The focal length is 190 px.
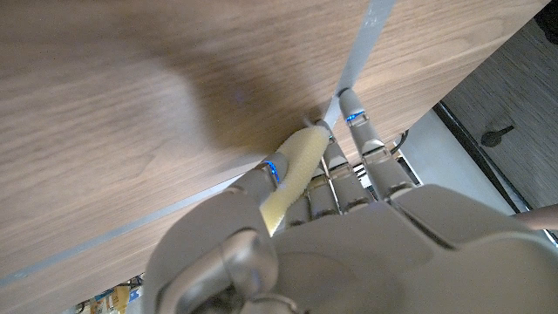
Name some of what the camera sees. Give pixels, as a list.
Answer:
- sponge (290,174)

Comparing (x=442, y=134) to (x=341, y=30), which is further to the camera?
(x=442, y=134)

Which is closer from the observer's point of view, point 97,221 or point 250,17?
point 250,17

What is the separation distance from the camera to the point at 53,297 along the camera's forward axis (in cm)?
27.9

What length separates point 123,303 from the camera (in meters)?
0.972

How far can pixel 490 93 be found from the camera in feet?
3.615

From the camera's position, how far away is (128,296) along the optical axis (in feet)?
3.288

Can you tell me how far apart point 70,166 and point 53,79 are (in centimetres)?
5.2

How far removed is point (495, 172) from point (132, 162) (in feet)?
6.061

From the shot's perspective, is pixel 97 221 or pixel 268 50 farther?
pixel 97 221

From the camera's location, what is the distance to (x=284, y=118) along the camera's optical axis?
149 mm

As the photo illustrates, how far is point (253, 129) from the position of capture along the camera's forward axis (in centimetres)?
14.4

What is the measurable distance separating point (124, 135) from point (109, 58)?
41 mm

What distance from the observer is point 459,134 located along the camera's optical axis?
132.9 centimetres

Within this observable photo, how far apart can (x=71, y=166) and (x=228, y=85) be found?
0.296 feet

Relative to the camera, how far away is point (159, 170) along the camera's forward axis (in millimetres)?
136

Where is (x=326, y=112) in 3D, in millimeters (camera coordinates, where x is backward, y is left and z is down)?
(-170, -41, -44)

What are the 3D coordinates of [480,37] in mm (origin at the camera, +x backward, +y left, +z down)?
(-178, -185, -109)
